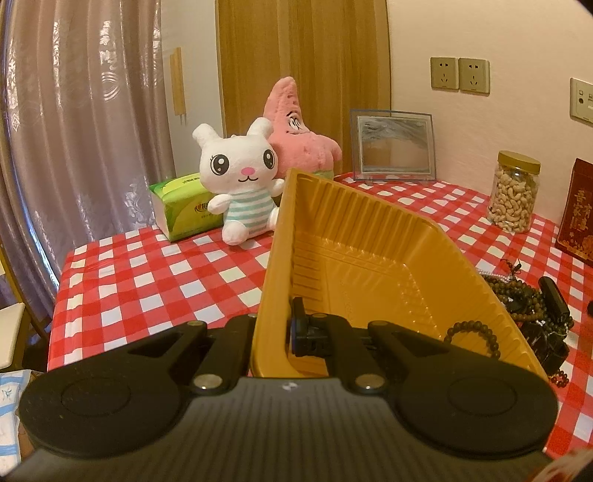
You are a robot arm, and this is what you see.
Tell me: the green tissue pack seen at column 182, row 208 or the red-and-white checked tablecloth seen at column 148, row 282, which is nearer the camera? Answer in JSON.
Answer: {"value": "red-and-white checked tablecloth"}
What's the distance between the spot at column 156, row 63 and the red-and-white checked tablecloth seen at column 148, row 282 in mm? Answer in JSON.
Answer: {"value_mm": 1172}
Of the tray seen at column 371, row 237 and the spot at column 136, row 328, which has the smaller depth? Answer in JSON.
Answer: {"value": "spot at column 136, row 328"}
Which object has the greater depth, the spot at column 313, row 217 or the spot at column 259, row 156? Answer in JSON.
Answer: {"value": "spot at column 259, row 156"}
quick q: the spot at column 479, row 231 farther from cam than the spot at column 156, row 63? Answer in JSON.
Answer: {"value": false}
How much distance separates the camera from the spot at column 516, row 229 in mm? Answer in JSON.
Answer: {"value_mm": 398}
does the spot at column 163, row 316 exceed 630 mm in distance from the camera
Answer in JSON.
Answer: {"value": false}
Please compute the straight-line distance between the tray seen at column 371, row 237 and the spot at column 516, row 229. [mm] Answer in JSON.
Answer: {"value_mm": 348}
